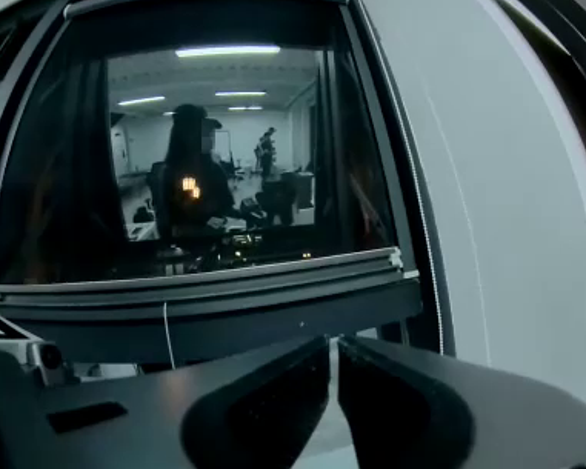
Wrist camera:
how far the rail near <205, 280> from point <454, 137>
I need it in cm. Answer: Around 45.3 cm, point to point.
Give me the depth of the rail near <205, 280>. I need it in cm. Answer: 34.4 cm.
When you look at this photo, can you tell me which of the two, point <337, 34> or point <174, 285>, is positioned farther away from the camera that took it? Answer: Point <337, 34> is the farther one.
